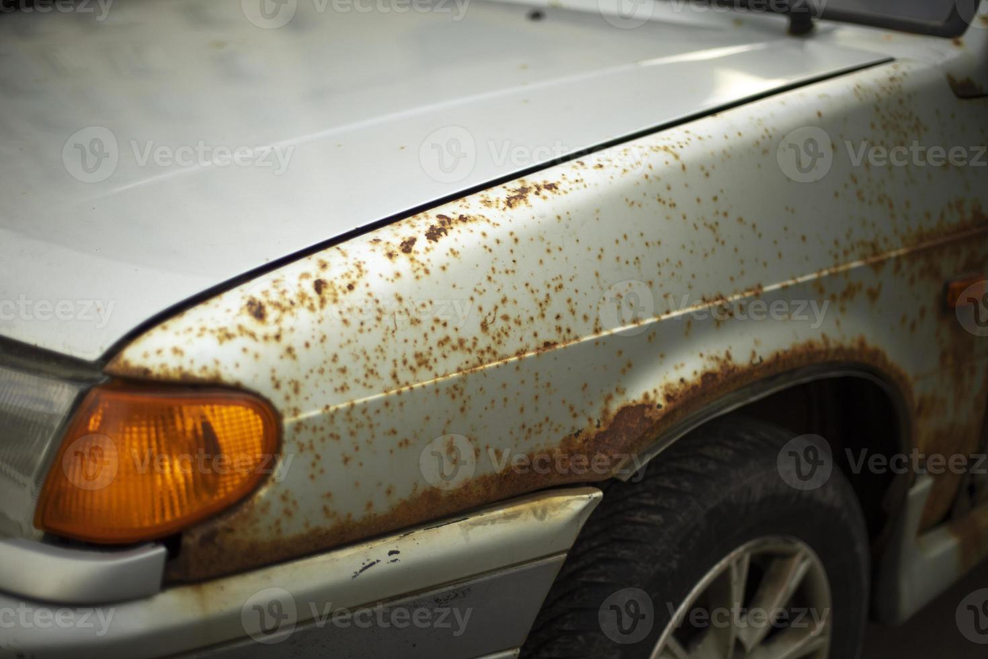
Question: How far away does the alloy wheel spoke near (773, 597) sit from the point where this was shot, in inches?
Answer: The depth is 68.2 in.

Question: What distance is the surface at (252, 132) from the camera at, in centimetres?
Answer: It's 158.1 cm away.

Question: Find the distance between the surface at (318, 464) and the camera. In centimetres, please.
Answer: About 134.9 cm.

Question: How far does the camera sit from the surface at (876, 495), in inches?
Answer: 74.9 in, roughly.

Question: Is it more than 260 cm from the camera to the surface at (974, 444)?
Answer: nope

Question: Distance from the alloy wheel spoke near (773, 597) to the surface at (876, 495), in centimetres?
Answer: 27.1 cm or so.

